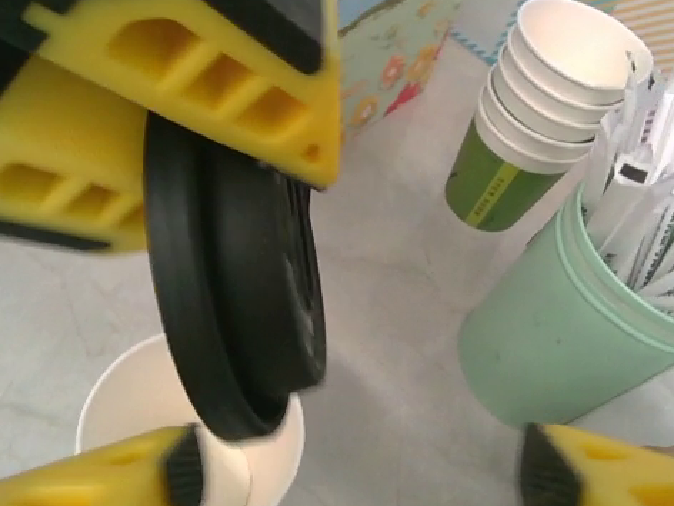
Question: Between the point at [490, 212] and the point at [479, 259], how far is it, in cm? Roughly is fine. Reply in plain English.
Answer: The direct distance between the point at [479, 259] and the point at [490, 212] works out to 4 centimetres.

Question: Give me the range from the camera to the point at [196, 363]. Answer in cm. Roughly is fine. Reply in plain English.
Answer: The point at [196, 363] is at a depth of 10 centimetres.

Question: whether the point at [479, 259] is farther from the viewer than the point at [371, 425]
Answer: Yes.

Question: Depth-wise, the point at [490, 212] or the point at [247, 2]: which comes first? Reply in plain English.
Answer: Depth-wise, of the point at [490, 212] and the point at [247, 2], the nearer is the point at [247, 2].

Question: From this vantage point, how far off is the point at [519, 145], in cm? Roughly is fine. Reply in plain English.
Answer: The depth at the point at [519, 145] is 36 centimetres.

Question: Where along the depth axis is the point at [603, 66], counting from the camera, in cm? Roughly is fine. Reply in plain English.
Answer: In this image, the depth of the point at [603, 66] is roughly 34 centimetres.

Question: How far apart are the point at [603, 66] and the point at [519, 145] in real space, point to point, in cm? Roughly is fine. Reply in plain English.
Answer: Measured in 3D, the distance from the point at [603, 66] to the point at [519, 145] is 7 centimetres.

